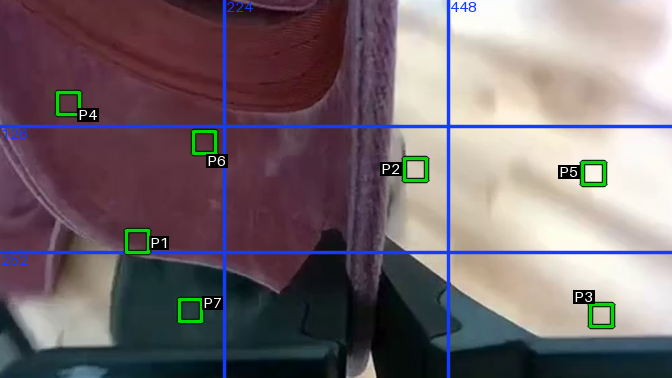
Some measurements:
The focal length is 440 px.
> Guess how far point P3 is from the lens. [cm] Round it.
Approx. 31 cm.
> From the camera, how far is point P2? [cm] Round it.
Approx. 39 cm.
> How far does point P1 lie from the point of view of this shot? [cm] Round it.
Approx. 16 cm.
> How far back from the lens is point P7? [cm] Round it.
Approx. 33 cm.
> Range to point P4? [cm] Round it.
Approx. 15 cm.
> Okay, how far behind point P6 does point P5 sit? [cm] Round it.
Approx. 19 cm.
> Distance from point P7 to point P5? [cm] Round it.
Approx. 33 cm.
